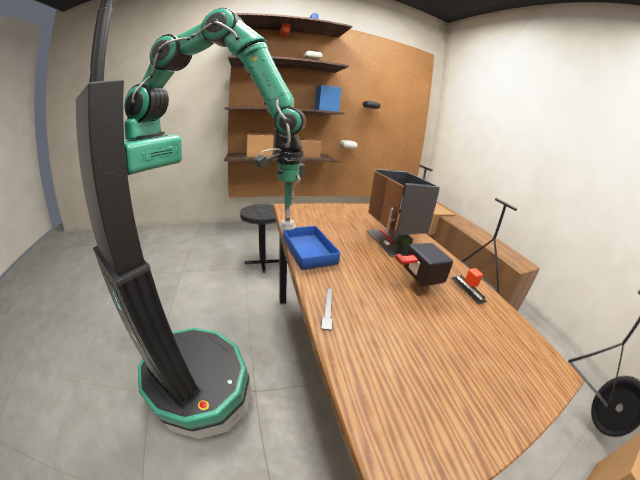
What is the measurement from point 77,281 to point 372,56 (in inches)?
155.85

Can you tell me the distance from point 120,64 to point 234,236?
8.353ft

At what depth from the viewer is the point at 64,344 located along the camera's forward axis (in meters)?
1.026

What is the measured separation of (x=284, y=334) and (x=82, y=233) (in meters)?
3.173

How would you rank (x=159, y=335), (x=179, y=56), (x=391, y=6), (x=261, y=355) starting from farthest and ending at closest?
(x=391, y=6) > (x=261, y=355) > (x=159, y=335) > (x=179, y=56)

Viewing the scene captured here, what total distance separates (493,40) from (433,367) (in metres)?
3.425

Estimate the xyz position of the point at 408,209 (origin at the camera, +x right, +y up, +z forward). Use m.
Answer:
(0.356, 0.123, 0.978)

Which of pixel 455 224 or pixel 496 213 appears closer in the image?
pixel 455 224

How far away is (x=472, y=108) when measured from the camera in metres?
2.464

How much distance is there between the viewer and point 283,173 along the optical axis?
0.588 metres

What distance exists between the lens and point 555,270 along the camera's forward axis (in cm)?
164.4

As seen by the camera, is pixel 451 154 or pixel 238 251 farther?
pixel 451 154

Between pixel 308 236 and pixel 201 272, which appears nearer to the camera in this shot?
pixel 308 236

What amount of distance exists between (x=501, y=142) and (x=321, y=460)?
3.157m

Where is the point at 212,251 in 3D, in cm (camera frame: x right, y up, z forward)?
(-107.1, -11.5, 238.2)

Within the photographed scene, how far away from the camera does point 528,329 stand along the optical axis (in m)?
0.668

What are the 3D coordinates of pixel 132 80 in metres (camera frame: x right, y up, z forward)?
(-2.112, 1.796, 1.912)

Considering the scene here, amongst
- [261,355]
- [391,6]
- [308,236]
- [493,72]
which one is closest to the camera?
[308,236]

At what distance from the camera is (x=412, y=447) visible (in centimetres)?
37.2

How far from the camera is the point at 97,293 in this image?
1.554m

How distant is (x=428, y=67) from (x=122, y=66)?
12.374 ft

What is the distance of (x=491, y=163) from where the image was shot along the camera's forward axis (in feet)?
7.717

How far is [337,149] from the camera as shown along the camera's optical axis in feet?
9.443
